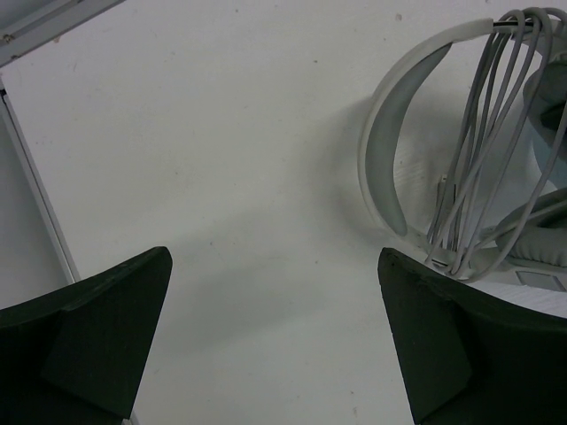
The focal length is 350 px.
Robot, how far are your fingertips from the headphones, in inches? Leave out the unit.
Answer:
7.4
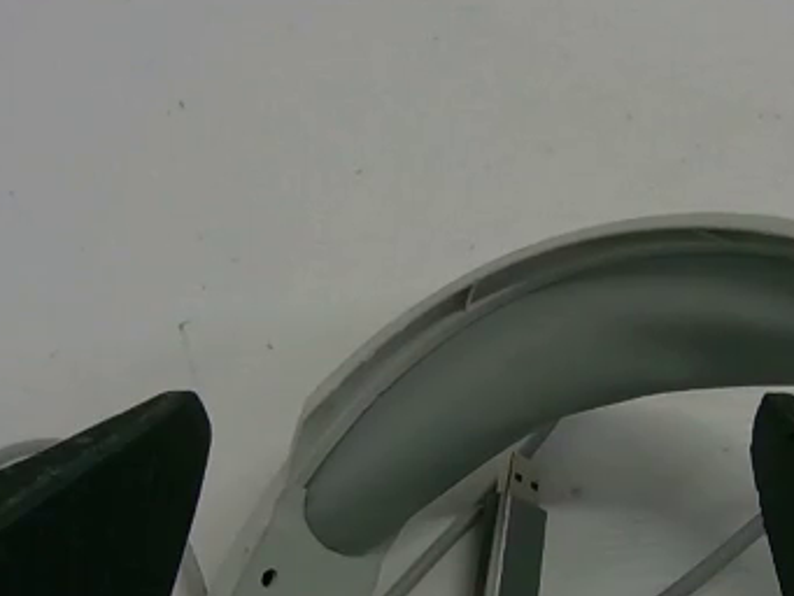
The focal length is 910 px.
Robot, how far are your fingertips from the white-and-light-grey over-ear headphones, in inches? Leave out the unit.
Answer:
1.2
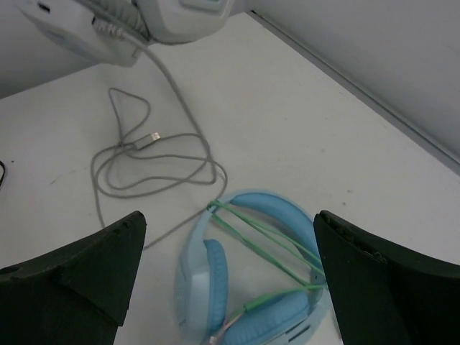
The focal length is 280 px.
Robot, how far are your fingertips from the ear cup at pixel (216, 254), in inches? Leave out the unit.
Answer:
7.2
